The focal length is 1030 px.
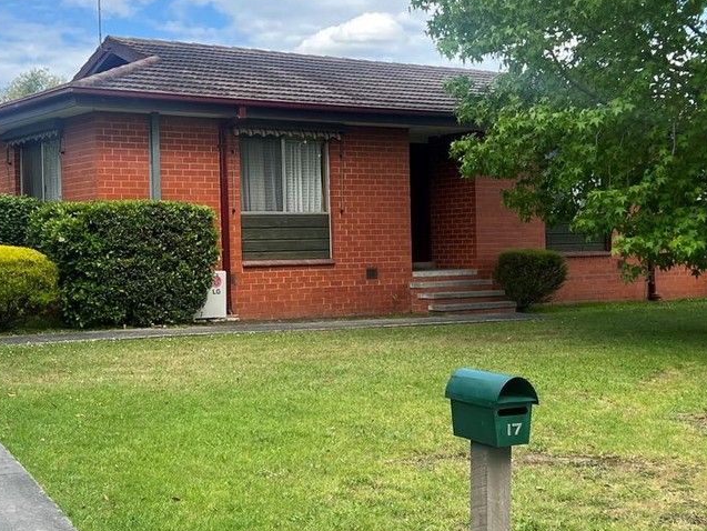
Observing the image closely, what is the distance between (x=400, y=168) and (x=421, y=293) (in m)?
2.16

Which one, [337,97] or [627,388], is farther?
[337,97]

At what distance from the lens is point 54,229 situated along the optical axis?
1361 cm

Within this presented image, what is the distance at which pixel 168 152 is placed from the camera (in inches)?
600

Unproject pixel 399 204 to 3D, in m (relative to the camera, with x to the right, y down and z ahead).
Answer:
(0.76, -1.02, 17.41)

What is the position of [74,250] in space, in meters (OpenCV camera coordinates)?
(-3.76, -0.20, 13.78)

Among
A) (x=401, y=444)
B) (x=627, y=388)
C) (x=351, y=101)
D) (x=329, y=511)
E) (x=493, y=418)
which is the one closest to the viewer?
(x=493, y=418)

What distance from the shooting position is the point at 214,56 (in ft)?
59.8

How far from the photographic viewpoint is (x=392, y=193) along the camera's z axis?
56.9ft

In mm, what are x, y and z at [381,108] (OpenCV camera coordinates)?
(434, -2494, 16355)

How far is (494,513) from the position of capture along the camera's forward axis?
3561 millimetres

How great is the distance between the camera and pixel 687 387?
9.34m

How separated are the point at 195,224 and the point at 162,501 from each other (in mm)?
9368

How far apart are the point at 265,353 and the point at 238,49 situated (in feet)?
31.0

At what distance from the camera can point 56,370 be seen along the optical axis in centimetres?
1014

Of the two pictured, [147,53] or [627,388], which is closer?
[627,388]

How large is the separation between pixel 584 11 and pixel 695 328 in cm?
525

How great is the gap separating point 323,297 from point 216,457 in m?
10.3

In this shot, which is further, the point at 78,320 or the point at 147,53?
the point at 147,53

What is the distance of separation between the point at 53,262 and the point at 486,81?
9.40 metres

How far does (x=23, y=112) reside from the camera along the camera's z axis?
15592 mm

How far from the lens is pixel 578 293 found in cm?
1990

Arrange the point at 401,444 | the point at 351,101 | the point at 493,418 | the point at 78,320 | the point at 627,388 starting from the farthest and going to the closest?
the point at 351,101 > the point at 78,320 > the point at 627,388 > the point at 401,444 > the point at 493,418
